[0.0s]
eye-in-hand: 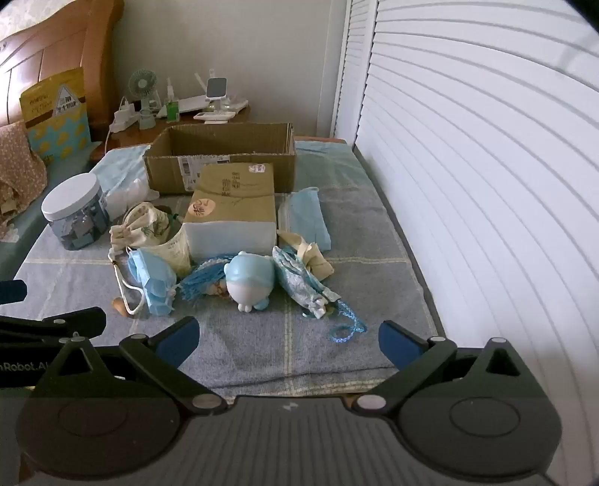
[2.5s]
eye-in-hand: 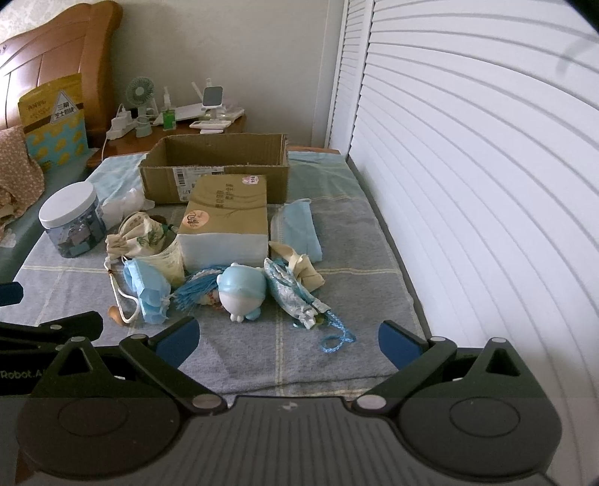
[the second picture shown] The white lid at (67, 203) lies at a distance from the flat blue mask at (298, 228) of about 322 millimeters.
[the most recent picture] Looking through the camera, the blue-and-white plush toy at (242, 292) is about 251 millimeters away.
